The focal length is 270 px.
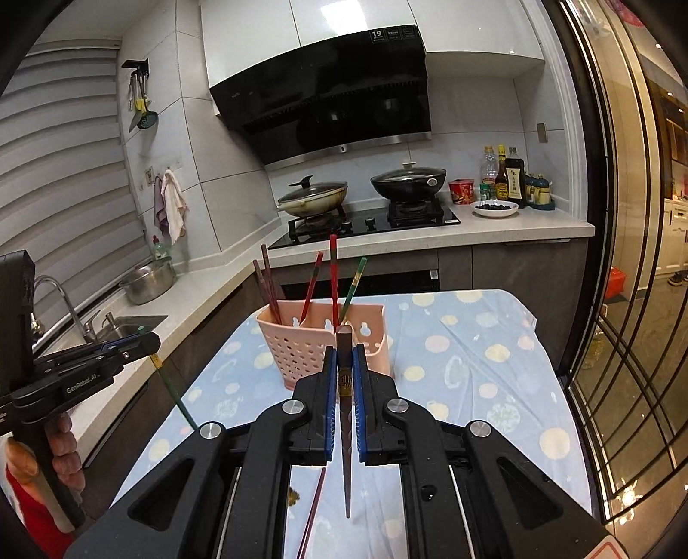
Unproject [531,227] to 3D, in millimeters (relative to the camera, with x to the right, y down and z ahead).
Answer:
(626, -209, 725)

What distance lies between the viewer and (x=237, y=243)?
1099mm

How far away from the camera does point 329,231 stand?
1.090 meters

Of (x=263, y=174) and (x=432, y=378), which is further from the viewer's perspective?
(x=263, y=174)

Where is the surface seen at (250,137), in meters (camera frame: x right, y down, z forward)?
(-0.487, -0.772, 1.137)

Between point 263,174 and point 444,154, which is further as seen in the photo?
point 263,174

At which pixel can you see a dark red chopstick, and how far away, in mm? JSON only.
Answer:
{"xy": [313, 511], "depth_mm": 234}

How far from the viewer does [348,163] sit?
129.1 centimetres

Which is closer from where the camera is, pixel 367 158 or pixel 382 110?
pixel 382 110

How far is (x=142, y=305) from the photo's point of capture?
2.804 feet

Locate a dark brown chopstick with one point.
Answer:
(344,344)

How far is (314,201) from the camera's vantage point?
1044mm

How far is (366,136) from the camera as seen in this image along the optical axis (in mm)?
1140

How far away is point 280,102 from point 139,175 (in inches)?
29.41

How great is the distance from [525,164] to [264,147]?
1392 mm

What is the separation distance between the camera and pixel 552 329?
88.2 centimetres

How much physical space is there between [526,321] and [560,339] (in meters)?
0.760

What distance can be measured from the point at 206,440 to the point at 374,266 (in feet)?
2.862

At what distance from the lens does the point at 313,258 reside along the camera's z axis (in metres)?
0.927
